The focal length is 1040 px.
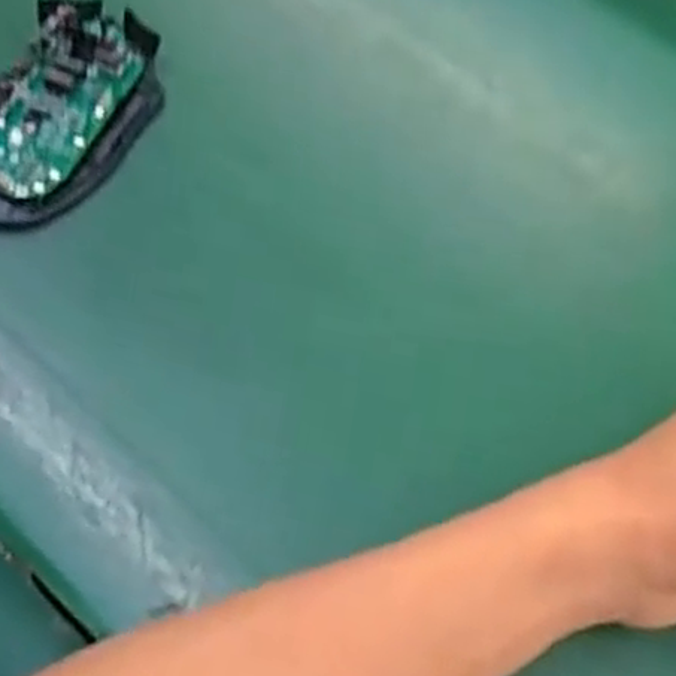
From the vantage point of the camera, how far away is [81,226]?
16.04 inches

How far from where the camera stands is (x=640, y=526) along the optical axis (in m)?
0.308

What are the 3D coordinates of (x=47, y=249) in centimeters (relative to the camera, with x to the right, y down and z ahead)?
(-11.4, -3.4, 39.8)

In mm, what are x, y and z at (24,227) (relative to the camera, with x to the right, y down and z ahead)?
(-124, -44, 403)

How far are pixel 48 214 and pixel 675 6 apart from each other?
31.0cm

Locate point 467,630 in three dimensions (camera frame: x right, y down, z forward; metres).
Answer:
(0.036, 0.082, 0.303)

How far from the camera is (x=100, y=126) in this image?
1.400 ft

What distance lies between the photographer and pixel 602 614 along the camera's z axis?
31.7 cm

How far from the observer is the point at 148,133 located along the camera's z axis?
1.413 feet

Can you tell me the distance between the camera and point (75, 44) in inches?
17.18

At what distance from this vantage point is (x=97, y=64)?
1.432 ft

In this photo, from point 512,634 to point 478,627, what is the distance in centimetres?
1.1

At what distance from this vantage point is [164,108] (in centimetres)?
43.8

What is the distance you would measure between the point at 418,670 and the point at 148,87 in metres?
0.269

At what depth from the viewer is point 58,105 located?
1.395 ft
